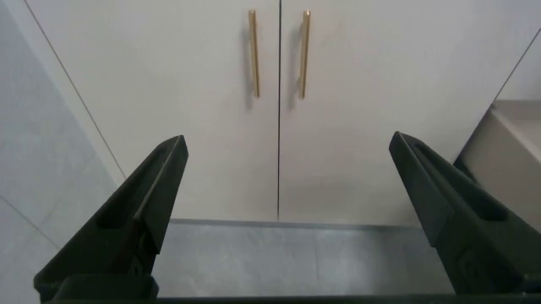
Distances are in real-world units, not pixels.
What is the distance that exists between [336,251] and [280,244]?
0.166 meters

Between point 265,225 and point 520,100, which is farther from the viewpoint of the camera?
point 265,225

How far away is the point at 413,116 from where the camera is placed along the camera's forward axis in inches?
20.25

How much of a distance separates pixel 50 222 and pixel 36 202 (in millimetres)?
51

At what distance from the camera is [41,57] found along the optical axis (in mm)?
455

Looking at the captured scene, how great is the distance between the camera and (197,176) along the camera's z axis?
0.660 metres

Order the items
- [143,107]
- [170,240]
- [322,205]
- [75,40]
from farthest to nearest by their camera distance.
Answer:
[170,240] → [322,205] → [143,107] → [75,40]

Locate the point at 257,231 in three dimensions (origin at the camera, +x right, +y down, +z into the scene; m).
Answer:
(-0.042, 0.239, 0.864)

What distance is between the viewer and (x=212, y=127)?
1.803 ft

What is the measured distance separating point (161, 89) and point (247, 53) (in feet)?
0.564

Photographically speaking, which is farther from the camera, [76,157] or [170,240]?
[170,240]

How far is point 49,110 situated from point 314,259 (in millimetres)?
720

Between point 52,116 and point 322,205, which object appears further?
point 322,205

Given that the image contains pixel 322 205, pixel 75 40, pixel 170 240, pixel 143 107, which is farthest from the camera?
pixel 170 240

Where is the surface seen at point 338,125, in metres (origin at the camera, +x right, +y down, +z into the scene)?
(0.131, -0.058, 0.536)

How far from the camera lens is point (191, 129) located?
55.5 centimetres

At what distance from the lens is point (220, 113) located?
52.5cm

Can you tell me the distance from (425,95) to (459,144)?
6.36 inches

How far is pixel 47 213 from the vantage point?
1.629 feet

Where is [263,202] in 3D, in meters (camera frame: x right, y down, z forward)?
(-0.020, 0.124, 0.728)

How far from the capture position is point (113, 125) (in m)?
0.554

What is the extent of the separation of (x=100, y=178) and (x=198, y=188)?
21.9cm

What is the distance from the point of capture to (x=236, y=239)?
2.778ft
